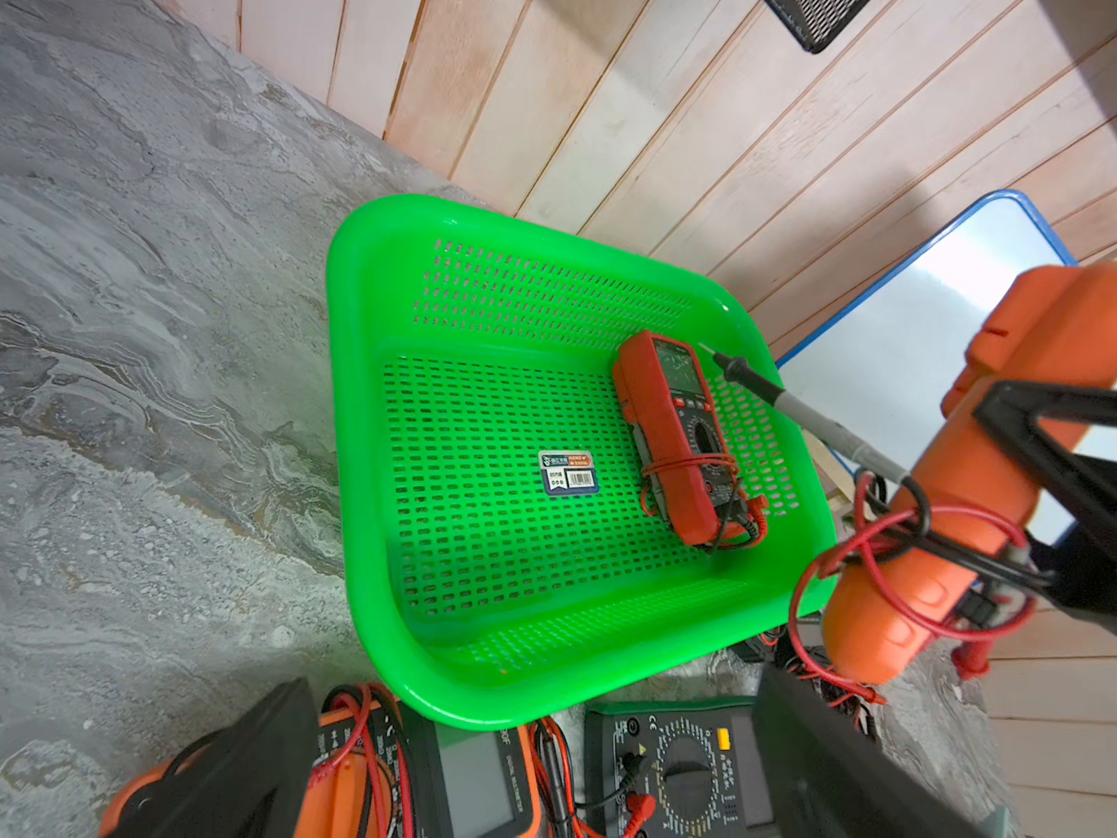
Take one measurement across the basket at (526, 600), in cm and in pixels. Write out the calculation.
Actual span ≈ 26.1 cm
Edges: (455, 204), (634, 680)
Span in pixels = √((634 − 455)² + (680 − 204)²) = 509 px
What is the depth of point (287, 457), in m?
0.276
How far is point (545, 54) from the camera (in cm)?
36.0
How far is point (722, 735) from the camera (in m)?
0.329
